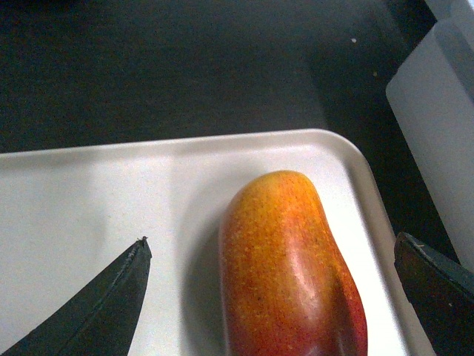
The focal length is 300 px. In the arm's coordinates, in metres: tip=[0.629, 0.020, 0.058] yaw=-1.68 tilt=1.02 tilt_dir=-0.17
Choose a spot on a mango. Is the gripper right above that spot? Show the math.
Mango: at (289, 268)
Spot straight below the gripper: (264, 263)
Error right in the picture ≈ 0.009 m
Error up in the picture ≈ -0.002 m
Picture right, in the arm's axes = (cos(yaw), sin(yaw)) = (cos(-1.68), sin(-1.68)) = (-0.109, -0.994)
Picture up, in the arm's axes = (-sin(yaw), cos(yaw)) = (0.994, -0.109)
Move = error right · picture right + error up · picture up = 0.009 · (-0.109, -0.994) + (-0.002) · (0.994, -0.109) = (-0.003, -0.009) m
Target = tip + move = (0.629, 0.020) + (-0.003, -0.009) = (0.626, 0.011) m
Length of the move = √((-0.003)² + (-0.009)²) = 0.009 m
Lined up (within 0.02 m)? 0.009 < 0.02, so yes
